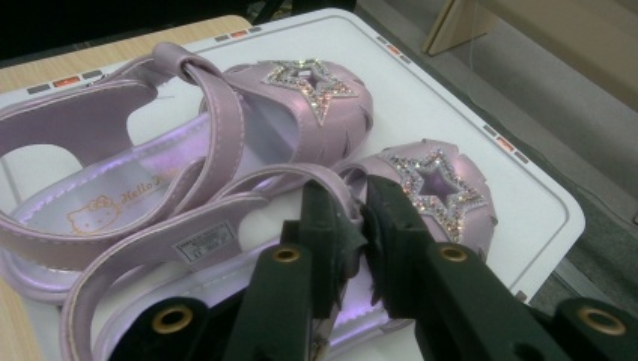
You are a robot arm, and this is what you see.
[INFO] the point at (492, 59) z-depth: 164 cm
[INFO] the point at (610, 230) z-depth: 117 cm
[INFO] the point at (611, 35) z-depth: 102 cm
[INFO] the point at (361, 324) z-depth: 12 cm
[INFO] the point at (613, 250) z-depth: 113 cm
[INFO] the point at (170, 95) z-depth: 20 cm
